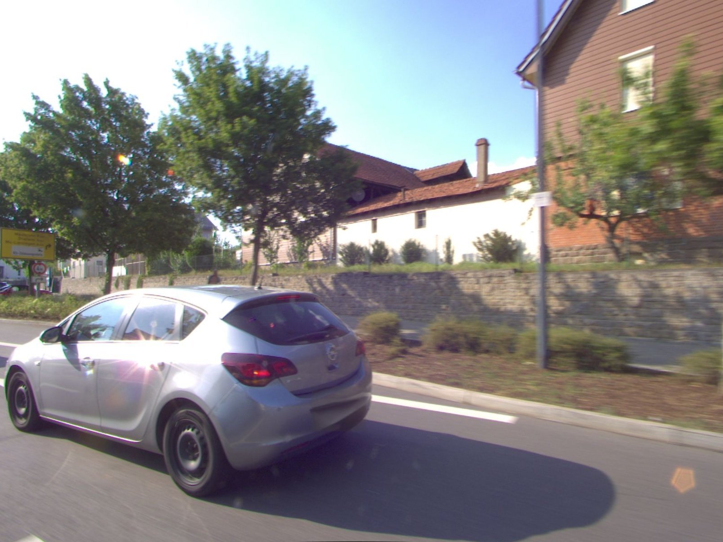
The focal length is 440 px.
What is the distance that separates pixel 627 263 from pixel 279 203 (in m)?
9.82

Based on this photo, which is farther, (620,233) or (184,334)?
(620,233)

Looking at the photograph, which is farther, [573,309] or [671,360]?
[573,309]

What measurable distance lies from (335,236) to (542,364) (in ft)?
60.0

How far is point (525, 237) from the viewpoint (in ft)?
53.9

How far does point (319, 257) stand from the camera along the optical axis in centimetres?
2531

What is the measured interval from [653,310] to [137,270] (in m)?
44.6

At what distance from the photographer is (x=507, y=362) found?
7.21 metres

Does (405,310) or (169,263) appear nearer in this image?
(405,310)

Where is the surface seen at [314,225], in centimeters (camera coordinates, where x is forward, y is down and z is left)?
(1348, -133, 145)

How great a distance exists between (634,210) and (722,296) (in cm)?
279

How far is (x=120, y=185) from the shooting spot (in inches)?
710

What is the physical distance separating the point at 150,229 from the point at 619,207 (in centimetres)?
1576

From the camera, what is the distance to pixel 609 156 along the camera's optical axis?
5.89m

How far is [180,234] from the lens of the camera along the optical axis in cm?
1986

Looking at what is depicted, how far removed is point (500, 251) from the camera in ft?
54.5

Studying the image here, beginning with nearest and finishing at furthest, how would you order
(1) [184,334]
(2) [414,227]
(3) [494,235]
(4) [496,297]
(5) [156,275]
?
(1) [184,334]
(4) [496,297]
(3) [494,235]
(2) [414,227]
(5) [156,275]

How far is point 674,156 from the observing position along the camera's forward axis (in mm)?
4959

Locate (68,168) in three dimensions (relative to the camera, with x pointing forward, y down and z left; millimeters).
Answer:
(15633, -3511, 10407)

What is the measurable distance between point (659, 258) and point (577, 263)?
89.0 inches

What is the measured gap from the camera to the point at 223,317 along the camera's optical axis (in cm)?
320

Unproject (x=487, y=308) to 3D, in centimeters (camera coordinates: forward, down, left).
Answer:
(1370, 110, -387)

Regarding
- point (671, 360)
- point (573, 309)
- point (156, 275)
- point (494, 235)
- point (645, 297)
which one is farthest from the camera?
point (156, 275)
